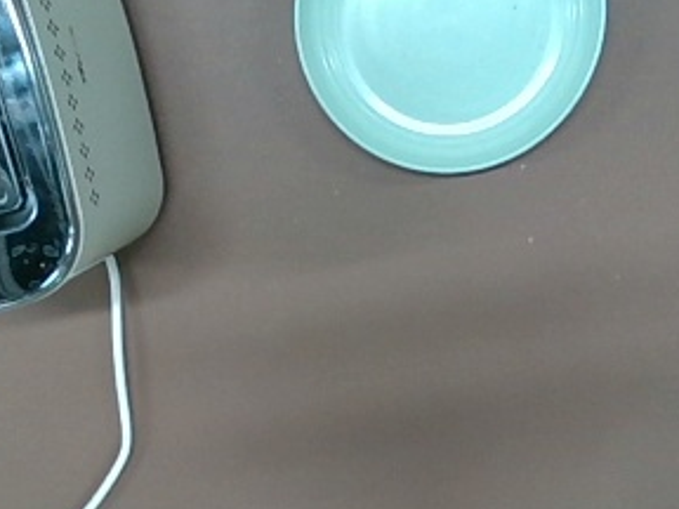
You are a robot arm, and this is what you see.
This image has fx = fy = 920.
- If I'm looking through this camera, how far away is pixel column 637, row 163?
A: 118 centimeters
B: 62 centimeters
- B
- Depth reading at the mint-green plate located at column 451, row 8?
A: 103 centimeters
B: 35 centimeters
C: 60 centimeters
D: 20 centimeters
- C
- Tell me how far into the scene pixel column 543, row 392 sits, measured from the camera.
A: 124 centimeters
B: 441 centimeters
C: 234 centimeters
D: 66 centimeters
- D
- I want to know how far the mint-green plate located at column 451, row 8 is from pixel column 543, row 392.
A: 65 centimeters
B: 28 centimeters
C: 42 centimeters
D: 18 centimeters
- B
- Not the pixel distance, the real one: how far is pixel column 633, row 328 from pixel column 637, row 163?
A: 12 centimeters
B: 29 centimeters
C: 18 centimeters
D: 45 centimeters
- A
